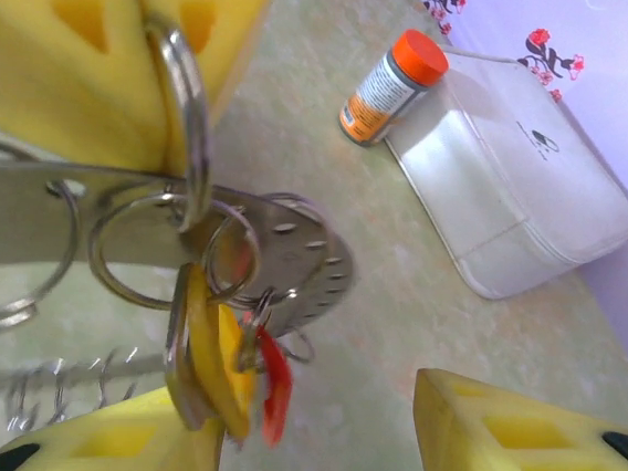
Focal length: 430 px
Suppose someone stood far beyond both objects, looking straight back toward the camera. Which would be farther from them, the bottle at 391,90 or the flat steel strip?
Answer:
The flat steel strip
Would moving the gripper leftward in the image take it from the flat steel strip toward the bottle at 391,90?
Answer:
No
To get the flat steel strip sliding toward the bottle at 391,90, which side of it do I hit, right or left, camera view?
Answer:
Left
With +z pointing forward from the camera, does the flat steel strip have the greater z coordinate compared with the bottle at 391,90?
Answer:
No
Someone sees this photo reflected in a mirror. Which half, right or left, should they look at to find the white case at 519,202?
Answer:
Left
